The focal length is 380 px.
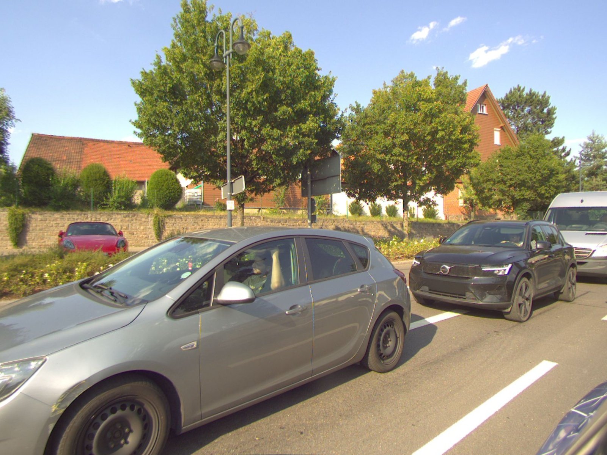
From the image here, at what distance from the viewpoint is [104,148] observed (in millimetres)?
39206

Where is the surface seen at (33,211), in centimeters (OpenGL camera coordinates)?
(-1351, 78, -1800)

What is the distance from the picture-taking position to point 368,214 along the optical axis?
31696 millimetres

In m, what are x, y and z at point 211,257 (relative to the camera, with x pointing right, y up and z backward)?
(-0.71, -0.22, -2.86)

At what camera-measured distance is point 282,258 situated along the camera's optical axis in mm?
3459

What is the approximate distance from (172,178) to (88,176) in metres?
4.48

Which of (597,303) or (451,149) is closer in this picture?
(597,303)

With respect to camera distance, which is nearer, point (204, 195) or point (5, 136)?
point (5, 136)

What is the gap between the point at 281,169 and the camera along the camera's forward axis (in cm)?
1277

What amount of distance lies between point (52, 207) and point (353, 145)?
1617 cm

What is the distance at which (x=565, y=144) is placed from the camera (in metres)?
39.0

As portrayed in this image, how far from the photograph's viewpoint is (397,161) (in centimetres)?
1727

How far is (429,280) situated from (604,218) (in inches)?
355

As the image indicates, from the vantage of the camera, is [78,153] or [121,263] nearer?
[121,263]

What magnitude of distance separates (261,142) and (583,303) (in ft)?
30.6

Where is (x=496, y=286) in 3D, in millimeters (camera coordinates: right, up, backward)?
(2902, -860, -5900)

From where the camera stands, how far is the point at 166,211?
73.0ft

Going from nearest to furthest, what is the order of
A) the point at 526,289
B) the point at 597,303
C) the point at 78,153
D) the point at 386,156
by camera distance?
the point at 526,289
the point at 597,303
the point at 386,156
the point at 78,153

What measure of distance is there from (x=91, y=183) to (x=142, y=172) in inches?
690

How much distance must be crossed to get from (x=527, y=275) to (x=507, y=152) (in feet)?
69.5

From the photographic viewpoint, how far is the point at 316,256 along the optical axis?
3992 mm

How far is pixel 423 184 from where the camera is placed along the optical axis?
19.0m

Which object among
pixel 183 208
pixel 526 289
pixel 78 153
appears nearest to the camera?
pixel 526 289
